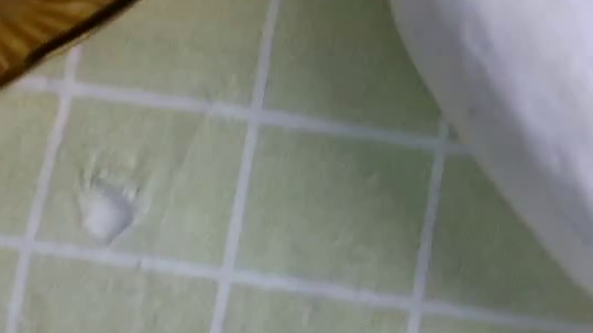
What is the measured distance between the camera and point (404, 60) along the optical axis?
0.257 m

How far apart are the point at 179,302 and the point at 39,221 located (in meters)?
0.041

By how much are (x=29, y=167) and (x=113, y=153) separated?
0.070 ft

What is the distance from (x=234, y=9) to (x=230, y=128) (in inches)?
1.24

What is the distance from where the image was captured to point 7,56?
9.69 inches

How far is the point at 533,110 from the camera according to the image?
0.661ft

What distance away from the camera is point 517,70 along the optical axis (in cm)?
20.3

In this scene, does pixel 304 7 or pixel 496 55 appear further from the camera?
pixel 304 7

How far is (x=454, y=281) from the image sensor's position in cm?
24.7

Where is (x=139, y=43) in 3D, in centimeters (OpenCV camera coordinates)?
(-4.0, -3.2, 26.4)

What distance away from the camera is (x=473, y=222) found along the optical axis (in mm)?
249

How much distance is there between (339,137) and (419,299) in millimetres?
46

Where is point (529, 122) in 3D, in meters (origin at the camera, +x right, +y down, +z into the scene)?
(0.048, -0.009, 0.202)

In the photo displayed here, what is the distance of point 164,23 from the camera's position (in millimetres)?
264

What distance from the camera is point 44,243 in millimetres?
257

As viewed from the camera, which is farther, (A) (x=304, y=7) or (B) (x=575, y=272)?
(A) (x=304, y=7)

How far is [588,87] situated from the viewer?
199mm

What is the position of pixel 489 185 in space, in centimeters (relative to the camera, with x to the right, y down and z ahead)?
(4.9, 0.5, 25.0)

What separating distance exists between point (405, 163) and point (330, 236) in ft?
0.088

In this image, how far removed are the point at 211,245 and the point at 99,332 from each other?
0.034m
